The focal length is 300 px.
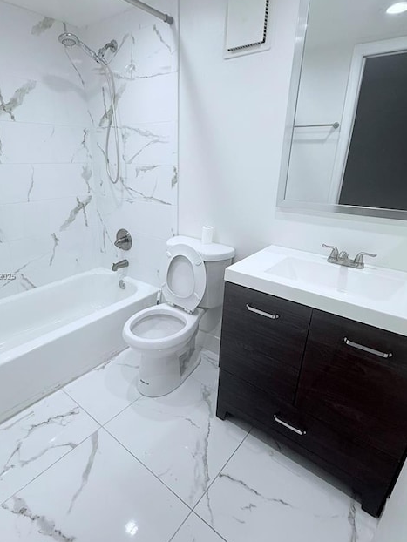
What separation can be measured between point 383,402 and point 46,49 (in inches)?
109

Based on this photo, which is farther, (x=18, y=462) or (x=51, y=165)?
(x=51, y=165)

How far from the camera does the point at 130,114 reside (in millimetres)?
2061

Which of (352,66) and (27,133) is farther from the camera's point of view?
(27,133)

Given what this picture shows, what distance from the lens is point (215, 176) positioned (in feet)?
5.98

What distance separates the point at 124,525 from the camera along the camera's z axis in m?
1.12

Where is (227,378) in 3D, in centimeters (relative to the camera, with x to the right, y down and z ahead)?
(11, 54, 149)

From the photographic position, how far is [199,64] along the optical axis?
171 cm

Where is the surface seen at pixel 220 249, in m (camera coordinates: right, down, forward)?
(0.09, -0.13, 1.81)

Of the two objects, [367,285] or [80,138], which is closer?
[367,285]

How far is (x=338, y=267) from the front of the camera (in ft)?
4.78

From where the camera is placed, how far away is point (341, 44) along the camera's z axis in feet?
4.47

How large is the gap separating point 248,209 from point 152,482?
1448 millimetres

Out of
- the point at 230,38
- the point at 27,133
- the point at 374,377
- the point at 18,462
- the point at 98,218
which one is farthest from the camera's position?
the point at 98,218

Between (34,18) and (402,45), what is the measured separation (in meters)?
2.12

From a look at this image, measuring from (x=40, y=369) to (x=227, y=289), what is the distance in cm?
116

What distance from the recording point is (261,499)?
4.14 feet

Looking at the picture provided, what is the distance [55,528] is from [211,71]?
225 centimetres

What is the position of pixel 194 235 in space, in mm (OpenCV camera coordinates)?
(-69, -234, 2016)

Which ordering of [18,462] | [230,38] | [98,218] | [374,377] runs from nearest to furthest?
[374,377] → [18,462] → [230,38] → [98,218]

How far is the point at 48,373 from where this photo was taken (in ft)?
5.45

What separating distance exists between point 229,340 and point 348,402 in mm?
520

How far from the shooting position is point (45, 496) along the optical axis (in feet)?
3.92
